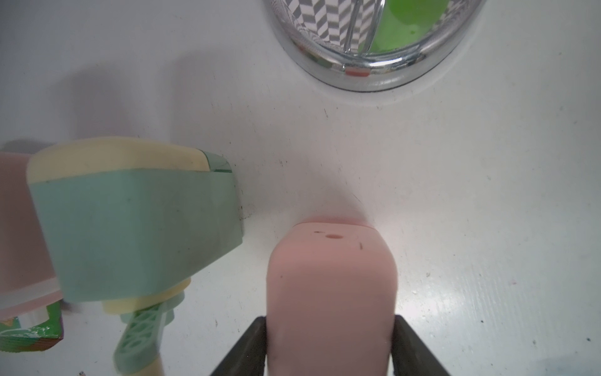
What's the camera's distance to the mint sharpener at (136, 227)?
~8.9 cm.

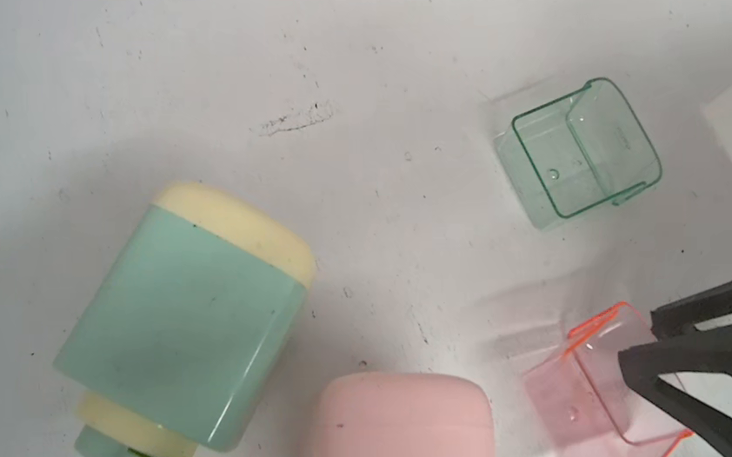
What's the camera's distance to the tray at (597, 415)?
~27.5 cm.

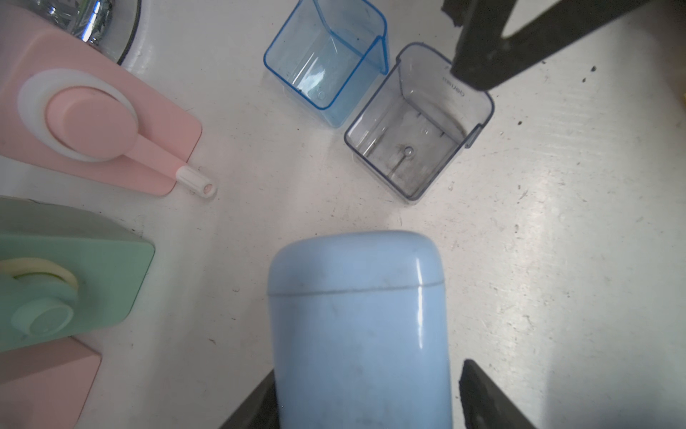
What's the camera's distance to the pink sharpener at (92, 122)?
~10.5 cm.

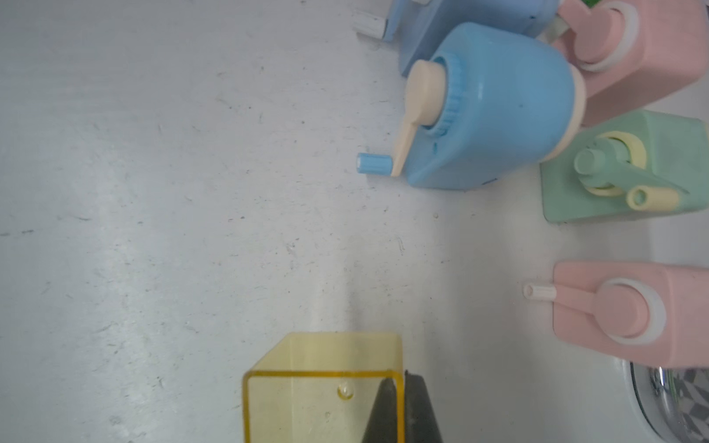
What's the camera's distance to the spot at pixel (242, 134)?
~17.8 cm.

